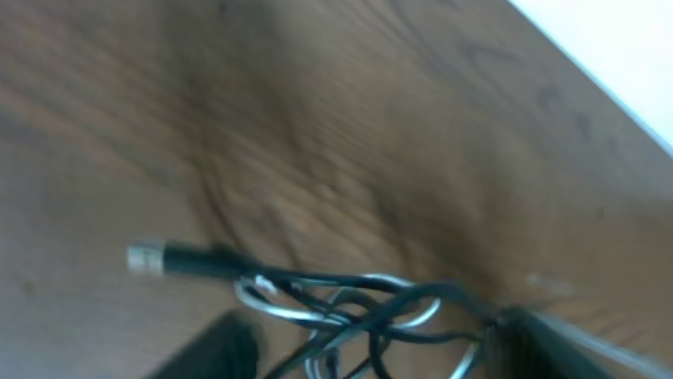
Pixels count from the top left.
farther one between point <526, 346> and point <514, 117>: point <514, 117>
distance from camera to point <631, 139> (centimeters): 67.0
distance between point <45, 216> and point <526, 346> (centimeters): 26.9
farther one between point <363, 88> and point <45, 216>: point <363, 88>
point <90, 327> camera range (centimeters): 27.5
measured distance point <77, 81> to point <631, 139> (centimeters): 71.2
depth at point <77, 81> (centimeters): 28.1
